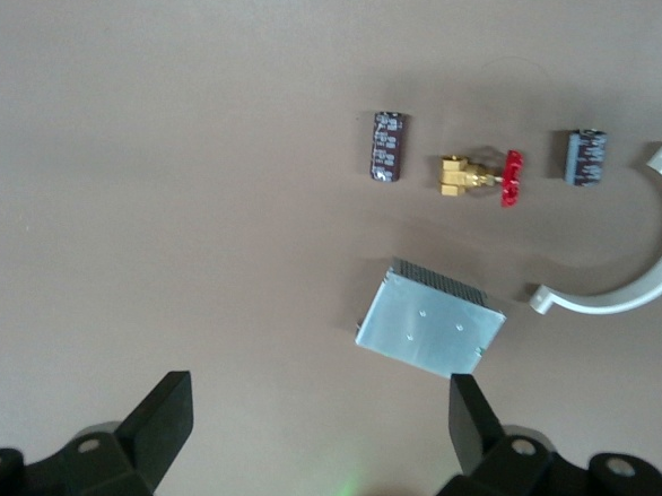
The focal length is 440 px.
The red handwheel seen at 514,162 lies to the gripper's right.
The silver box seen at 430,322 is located 31.1 cm from the end effector's fingertips.
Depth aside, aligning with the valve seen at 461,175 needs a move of 11.5 cm to the right and 9.3 cm up.
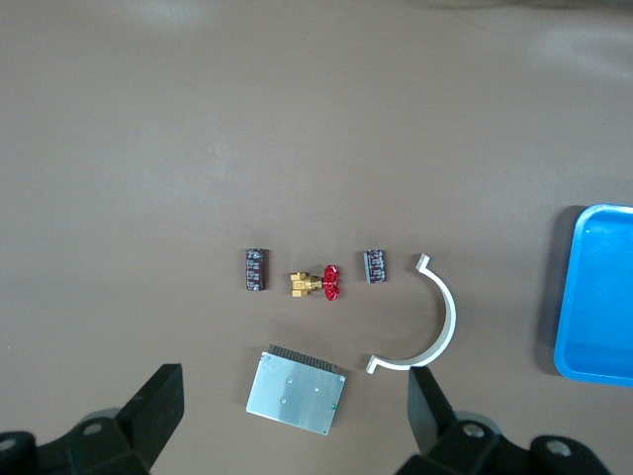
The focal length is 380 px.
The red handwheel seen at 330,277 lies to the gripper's right.
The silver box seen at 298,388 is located 43.9 cm from the end effector's fingertips.
